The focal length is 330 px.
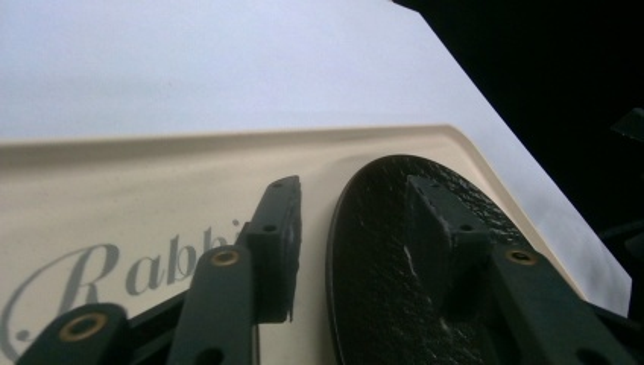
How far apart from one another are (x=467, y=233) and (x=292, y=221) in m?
0.042

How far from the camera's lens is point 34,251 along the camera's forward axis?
98mm

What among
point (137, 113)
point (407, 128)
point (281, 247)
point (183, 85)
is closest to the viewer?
point (281, 247)

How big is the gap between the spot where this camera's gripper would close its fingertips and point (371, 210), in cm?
5.6

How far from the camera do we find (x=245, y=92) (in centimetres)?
19.7

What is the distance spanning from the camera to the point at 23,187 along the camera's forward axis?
0.104 metres

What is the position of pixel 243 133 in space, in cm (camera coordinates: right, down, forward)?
(-3.7, -2.4, 15.9)

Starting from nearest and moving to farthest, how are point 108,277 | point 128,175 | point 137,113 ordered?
point 108,277 < point 128,175 < point 137,113

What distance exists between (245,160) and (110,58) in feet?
0.259

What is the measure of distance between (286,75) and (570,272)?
34.4cm

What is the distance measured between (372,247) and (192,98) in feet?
0.389

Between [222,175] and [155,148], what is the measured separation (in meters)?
0.030

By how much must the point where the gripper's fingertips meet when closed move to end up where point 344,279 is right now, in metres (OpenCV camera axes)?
(-0.001, 0.033, 0.020)

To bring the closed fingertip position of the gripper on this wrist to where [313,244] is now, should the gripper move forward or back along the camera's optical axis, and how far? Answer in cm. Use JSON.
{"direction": "forward", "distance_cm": 4.9}

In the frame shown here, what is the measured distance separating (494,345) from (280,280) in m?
0.046

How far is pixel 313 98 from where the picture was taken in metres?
0.236

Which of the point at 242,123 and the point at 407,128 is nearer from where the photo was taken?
the point at 242,123

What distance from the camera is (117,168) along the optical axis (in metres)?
0.125

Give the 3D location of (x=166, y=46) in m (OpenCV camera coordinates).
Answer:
(-0.085, -0.074, 0.179)

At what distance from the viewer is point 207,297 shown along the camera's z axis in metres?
0.057

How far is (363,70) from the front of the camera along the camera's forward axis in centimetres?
30.9

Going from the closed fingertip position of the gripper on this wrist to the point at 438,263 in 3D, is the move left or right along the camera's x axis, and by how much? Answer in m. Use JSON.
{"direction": "right", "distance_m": 0.018}

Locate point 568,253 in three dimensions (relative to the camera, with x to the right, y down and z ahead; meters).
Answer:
(0.275, 0.079, 0.361)

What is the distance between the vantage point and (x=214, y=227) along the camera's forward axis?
136 mm

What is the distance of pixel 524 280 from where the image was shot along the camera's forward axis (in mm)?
62

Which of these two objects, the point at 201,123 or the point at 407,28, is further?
the point at 407,28

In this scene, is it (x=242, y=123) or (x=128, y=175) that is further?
(x=242, y=123)
